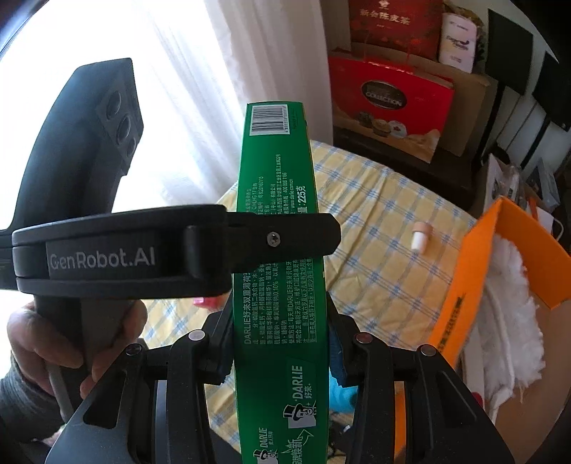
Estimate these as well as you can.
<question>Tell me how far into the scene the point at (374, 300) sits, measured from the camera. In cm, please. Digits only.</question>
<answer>20.9</answer>
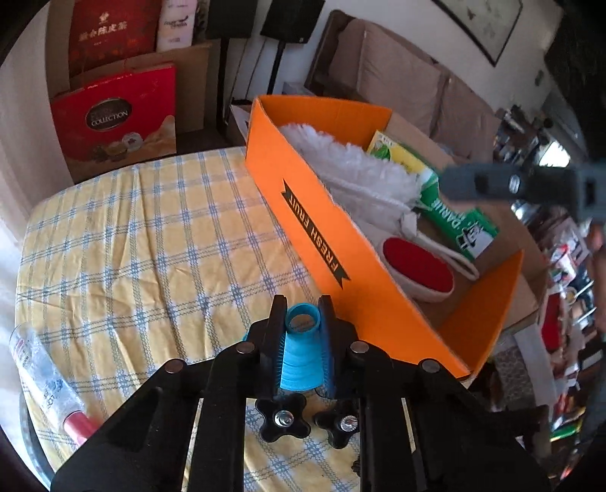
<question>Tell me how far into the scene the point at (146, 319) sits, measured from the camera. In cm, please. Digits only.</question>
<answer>14.7</answer>
